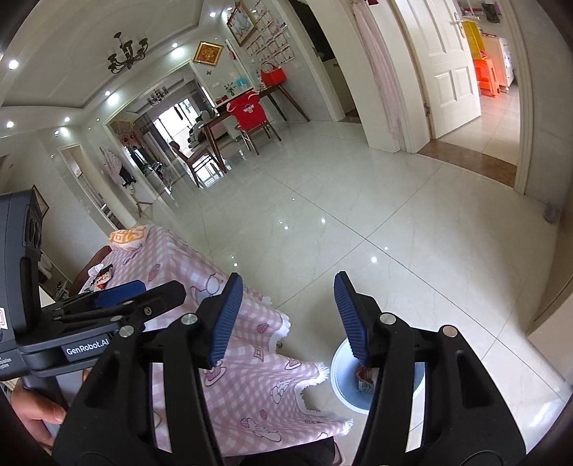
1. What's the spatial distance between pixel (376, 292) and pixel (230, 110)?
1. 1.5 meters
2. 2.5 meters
2
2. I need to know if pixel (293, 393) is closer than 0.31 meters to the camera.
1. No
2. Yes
1
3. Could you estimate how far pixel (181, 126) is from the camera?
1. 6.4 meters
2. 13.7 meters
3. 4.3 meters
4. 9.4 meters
3
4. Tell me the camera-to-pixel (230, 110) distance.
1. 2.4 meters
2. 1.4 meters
1
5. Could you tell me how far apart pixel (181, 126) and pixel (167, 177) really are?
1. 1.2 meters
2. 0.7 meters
1
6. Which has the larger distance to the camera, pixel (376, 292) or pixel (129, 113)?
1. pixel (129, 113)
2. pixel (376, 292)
1
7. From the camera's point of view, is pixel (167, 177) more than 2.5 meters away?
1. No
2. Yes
2
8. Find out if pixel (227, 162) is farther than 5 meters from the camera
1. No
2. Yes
1
